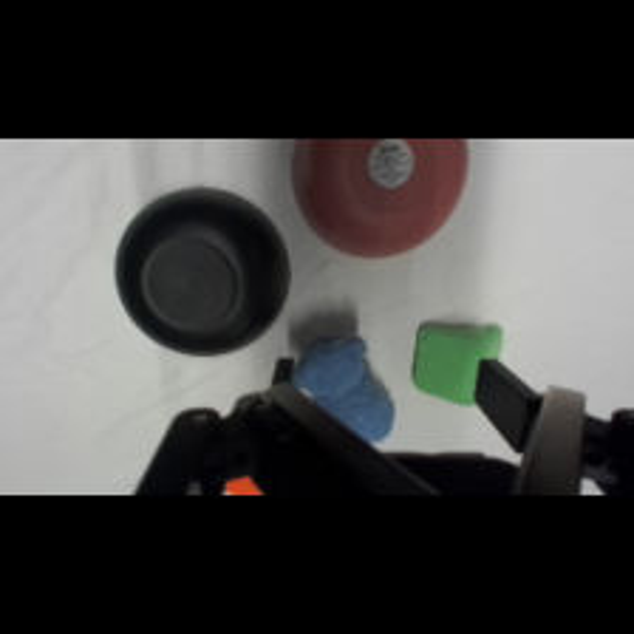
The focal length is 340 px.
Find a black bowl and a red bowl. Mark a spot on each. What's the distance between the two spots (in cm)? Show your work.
Black bowl: at (202, 270), depth ≈ 30.3 cm
Red bowl: at (380, 191), depth ≈ 33.3 cm
Difference across the image ≈ 18.2 cm
Depth difference = 33.3 − 30.3 = 3.0 cm
Straight-line distance = √(difference across the image² + depth difference²) = √(18.2² + 3.0²) = 18.4 cm
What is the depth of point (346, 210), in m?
0.33
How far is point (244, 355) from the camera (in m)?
0.39
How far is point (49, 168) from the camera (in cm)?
32.5
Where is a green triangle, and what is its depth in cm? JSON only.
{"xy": [454, 360], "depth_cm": 36.6}
